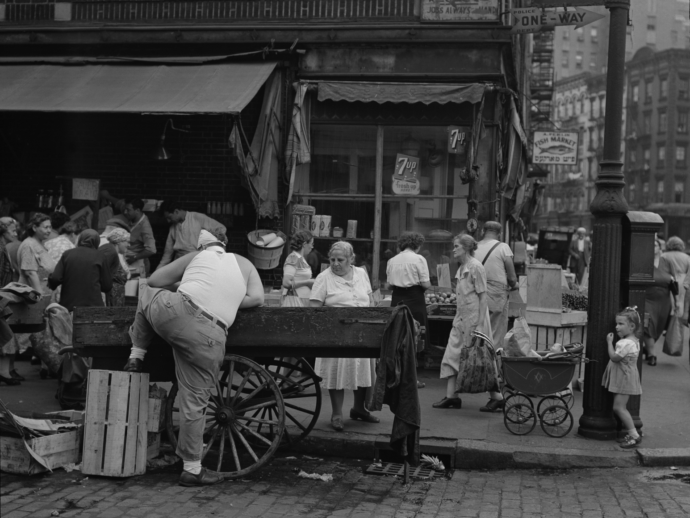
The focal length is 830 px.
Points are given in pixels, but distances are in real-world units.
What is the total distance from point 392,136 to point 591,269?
5.11 meters

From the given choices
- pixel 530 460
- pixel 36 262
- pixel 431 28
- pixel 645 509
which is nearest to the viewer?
pixel 645 509

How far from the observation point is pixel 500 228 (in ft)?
32.3

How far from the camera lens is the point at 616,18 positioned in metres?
7.75

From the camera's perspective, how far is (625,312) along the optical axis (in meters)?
7.52

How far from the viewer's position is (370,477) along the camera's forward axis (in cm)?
664

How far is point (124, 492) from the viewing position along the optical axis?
19.3ft

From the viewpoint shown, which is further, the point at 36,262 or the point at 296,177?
the point at 296,177

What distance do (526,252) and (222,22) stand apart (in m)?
11.2

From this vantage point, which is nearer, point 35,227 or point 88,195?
point 35,227

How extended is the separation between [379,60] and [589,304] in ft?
18.7

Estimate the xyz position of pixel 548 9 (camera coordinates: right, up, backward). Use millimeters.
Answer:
(2700, 3314, -11008)

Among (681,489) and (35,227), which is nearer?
(681,489)

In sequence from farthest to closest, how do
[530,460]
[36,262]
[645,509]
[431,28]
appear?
[431,28] > [36,262] > [530,460] > [645,509]

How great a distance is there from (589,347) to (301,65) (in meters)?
6.48

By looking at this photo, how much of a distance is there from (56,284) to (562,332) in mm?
5912

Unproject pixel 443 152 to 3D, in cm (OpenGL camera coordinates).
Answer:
(145, 156, -1221)

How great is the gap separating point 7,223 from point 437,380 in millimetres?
5861

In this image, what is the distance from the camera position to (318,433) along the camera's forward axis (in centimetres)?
749

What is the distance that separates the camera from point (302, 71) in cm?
1224

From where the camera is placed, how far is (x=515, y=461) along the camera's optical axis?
23.3ft

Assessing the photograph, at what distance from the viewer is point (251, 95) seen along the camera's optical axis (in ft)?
36.6

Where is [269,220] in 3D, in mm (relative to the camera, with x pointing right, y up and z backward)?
(-1136, 571, -12398)
